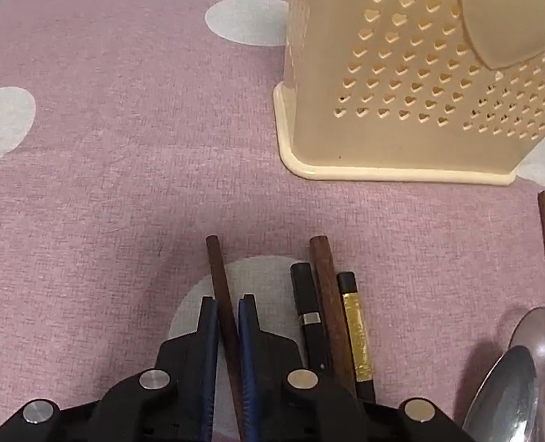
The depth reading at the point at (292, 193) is 157mm.
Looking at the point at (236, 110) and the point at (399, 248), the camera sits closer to the point at (399, 248).
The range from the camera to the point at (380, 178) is 163mm.
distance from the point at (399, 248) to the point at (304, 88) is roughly 75mm
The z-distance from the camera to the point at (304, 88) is 126mm.
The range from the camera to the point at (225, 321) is 126mm.
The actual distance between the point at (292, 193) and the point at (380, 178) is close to 41mm.
